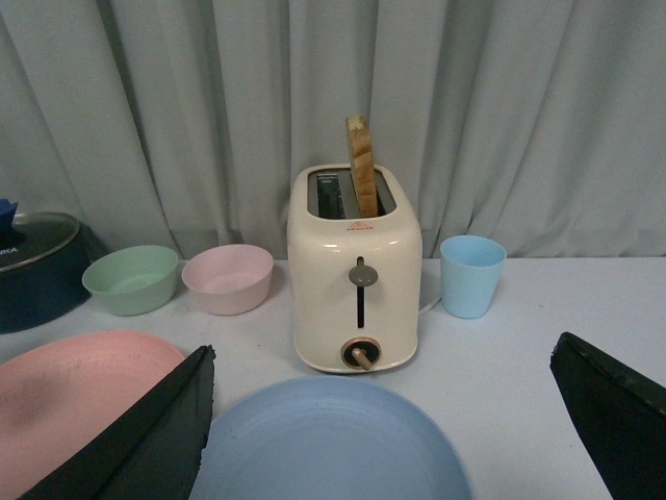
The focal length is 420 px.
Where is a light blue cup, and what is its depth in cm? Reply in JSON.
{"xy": [470, 275], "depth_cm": 46.7}
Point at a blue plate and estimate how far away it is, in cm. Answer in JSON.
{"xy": [328, 443], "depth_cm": 35.8}
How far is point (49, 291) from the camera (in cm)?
50.7
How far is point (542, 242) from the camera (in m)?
0.60
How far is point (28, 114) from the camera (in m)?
0.51
